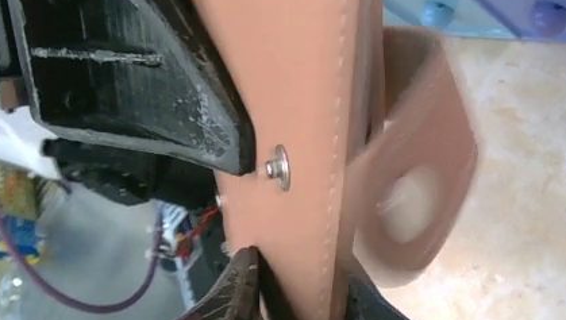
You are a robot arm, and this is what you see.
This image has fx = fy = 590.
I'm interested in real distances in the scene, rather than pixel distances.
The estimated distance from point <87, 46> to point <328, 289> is 0.101 m.
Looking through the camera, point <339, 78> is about 0.101 m away.
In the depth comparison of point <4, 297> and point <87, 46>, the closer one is point <87, 46>.
